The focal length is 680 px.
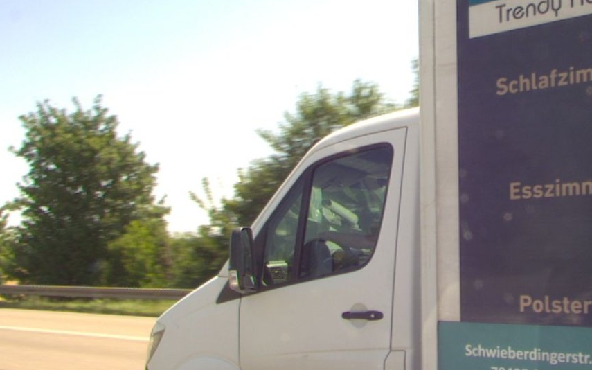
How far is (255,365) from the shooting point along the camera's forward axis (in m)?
3.90

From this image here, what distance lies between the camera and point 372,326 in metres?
3.40

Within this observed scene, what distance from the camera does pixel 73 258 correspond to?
28439 mm

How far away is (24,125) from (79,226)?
5095 mm

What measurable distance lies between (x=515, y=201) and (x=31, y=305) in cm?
2452

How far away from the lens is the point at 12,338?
48.4 ft

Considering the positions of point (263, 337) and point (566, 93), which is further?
point (263, 337)

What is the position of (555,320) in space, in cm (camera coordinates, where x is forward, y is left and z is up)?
(276, -112, -56)

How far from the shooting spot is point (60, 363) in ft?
35.7

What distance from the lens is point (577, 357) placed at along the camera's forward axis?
2.75m

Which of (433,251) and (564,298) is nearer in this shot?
(564,298)

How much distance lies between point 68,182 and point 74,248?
2.64m

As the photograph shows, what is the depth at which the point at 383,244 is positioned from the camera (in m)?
3.04

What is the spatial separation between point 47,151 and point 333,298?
1110 inches

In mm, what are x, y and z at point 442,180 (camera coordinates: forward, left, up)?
(3405, -749, 25)

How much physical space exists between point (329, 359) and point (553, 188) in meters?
1.47

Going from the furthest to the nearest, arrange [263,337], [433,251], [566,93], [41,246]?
1. [41,246]
2. [263,337]
3. [433,251]
4. [566,93]

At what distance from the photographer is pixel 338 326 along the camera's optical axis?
355 cm

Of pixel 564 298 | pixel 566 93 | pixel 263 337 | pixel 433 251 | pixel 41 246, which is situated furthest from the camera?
pixel 41 246

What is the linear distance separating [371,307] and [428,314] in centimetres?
34

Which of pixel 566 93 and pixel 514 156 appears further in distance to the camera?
pixel 514 156

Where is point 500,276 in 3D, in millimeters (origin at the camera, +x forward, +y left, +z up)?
(2980, -934, -399)

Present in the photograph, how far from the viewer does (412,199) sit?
3396 millimetres
